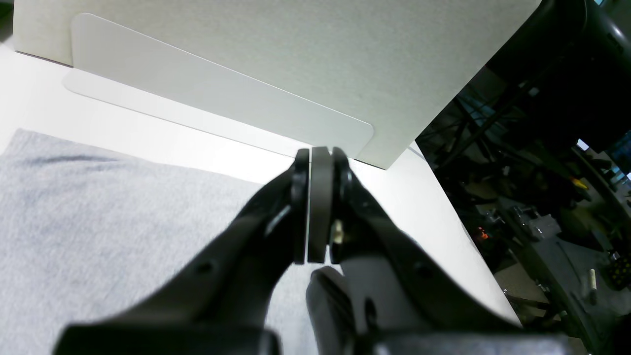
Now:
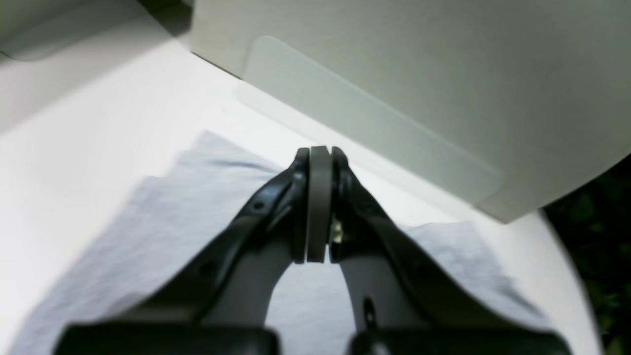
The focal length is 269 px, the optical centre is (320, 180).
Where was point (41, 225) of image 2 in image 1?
out of view
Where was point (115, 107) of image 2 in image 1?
out of view
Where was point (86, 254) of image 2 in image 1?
out of view
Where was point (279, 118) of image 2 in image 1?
[124, 102]
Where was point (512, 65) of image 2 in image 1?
[336, 15]
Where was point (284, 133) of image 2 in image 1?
[131, 118]
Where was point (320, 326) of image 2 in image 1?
hidden
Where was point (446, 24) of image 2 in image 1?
out of view
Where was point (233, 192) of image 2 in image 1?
[55, 191]
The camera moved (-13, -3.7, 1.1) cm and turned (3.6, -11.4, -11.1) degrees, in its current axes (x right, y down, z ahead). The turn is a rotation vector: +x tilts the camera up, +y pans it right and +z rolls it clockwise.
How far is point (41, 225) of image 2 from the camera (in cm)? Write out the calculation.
Match in image 1: out of view, so can't triangulate
Estimated depth ≈ 24.8 cm
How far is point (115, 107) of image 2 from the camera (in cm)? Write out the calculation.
Match in image 1: out of view, so can't triangulate
Estimated depth ≈ 36.3 cm
